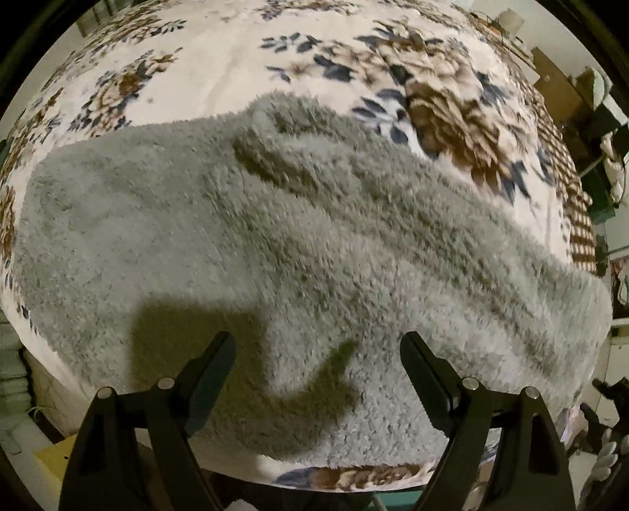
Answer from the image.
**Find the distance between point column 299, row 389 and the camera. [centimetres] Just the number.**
14.3

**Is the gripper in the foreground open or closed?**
The gripper is open, with its two black fingers held apart.

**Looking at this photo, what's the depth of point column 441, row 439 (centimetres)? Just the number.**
14.3

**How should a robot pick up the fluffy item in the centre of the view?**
It should pinch a raised fold or an edge of the soft material and lift slowly, so that the cloth beneath is not caught as well.

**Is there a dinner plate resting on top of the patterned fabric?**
No, there is no dinner plate resting on the patterned fabric.

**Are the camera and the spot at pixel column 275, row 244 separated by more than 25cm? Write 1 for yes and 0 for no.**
0

